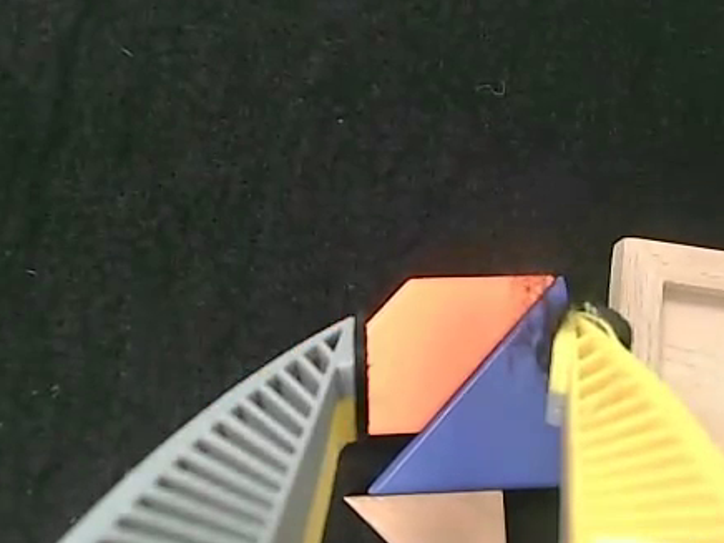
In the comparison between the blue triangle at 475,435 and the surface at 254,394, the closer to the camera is the surface at 254,394.
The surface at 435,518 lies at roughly 15.9 centimetres from the camera.
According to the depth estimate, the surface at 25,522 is 16.6 centimetres from the camera.
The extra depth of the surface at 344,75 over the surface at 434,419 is 2.6 centimetres.
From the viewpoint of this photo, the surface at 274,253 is 17.8 centimetres away.
